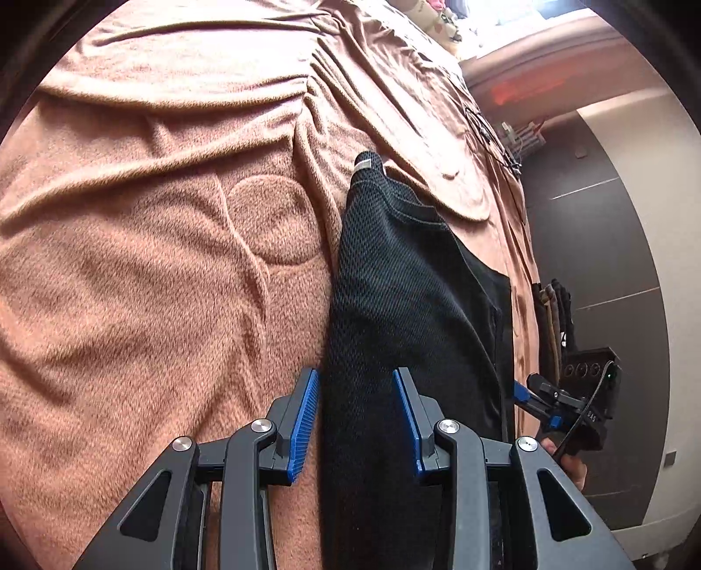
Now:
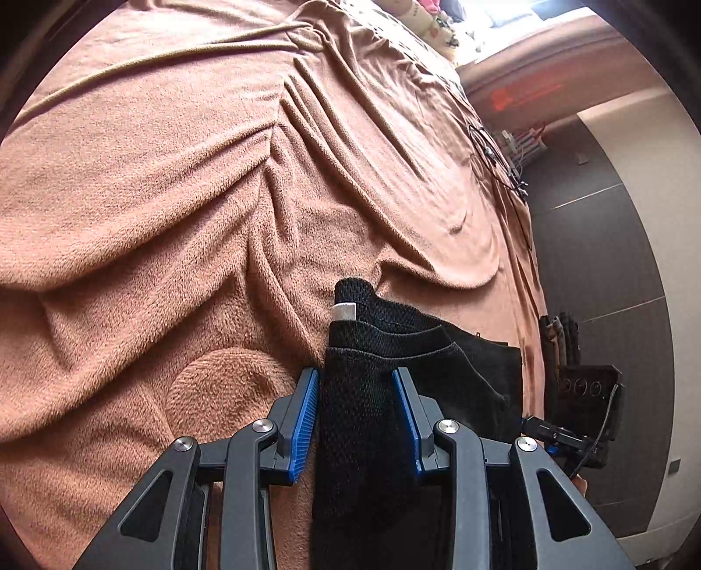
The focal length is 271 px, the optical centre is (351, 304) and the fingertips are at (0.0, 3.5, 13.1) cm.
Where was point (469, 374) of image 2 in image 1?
[463, 267]
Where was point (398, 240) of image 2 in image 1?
[400, 160]
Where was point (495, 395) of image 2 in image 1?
[487, 300]
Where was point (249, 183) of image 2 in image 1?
[294, 101]
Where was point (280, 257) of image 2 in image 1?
[316, 139]
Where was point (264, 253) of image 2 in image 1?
[306, 135]
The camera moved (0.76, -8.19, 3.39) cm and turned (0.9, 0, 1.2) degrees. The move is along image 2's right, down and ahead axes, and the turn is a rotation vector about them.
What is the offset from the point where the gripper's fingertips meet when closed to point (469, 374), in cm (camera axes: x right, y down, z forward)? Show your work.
In image 1: (463, 267)
Lens distortion: too large to triangulate
Depth ≈ 17.4 cm
Right of the camera ≈ 8.4 cm
Down from the camera ≈ 5.0 cm
Offset = (right, down, depth) − fingertips = (8.4, 5.0, 17.4) − (0.0, 3.5, 13.1) = (8.4, 1.5, 4.3) cm
Would closing now pinch that exact spot? no
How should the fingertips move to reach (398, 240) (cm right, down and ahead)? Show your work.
In image 1: (400, 160)
Lens distortion: too large to triangulate
Depth ≈ 17.8 cm
Right of the camera = (x − centre x) × depth / focal length = (398 − 351) × 17.8 / 271 = 3.1 cm
Down from the camera = (y − centre y) × depth / focal length = (240 − 304) × 17.8 / 271 = -4.2 cm
Offset = (right, down, depth) − fingertips = (3.1, -4.2, 17.8) − (0.0, 3.5, 13.1) = (3.1, -7.7, 4.7) cm
Would closing now pinch that exact spot? no
